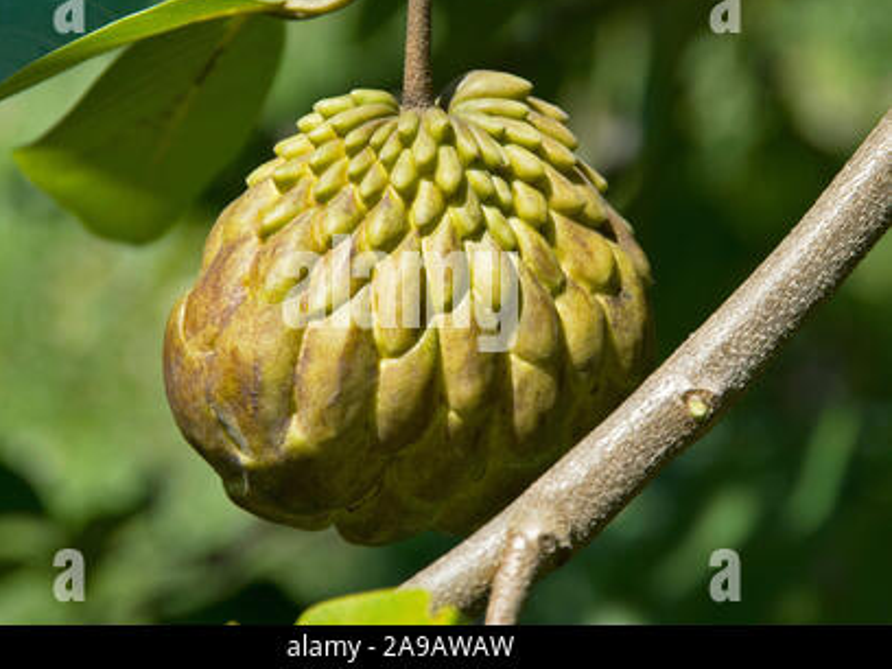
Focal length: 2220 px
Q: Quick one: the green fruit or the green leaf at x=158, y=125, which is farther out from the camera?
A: green leaf
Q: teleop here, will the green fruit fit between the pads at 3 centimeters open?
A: no
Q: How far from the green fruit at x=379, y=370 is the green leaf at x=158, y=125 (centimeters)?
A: 11.5
